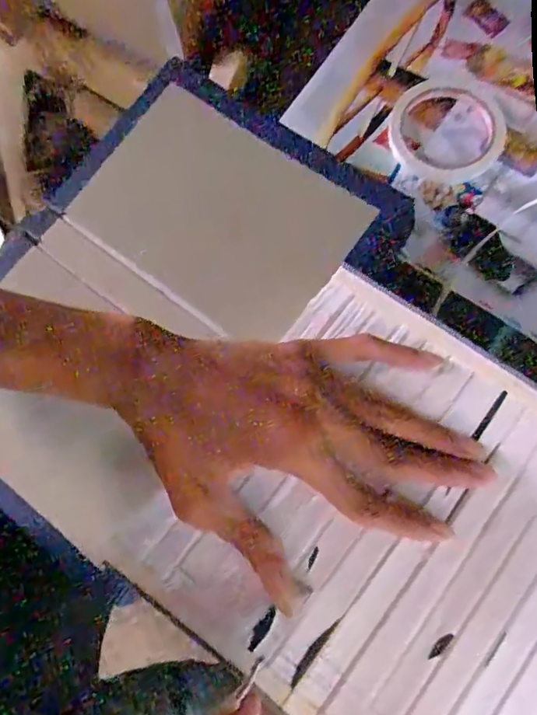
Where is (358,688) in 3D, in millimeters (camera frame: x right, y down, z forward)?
(42, 156, 254)

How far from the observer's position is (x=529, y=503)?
26.8 centimetres

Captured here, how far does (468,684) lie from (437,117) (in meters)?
0.43

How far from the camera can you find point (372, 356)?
0.924ft

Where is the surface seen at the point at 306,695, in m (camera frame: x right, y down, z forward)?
(0.018, 0.159, 0.254)

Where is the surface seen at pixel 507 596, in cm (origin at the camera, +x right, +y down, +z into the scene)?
(11.5, 11.5, 25.8)

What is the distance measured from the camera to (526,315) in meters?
0.44

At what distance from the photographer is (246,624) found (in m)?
0.27

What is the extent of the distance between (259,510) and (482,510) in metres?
0.11

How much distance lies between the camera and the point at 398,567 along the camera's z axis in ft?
0.86

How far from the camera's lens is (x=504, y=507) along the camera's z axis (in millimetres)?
268

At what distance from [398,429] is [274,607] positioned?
0.11m

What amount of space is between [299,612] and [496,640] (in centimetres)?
9.3

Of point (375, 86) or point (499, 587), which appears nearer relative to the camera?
point (499, 587)

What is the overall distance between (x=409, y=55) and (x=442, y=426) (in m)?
0.38

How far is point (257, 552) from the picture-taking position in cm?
27.2

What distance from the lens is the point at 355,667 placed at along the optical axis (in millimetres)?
257

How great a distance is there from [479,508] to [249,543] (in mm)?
116

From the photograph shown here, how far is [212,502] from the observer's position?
0.27 metres

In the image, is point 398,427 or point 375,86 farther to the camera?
point 375,86
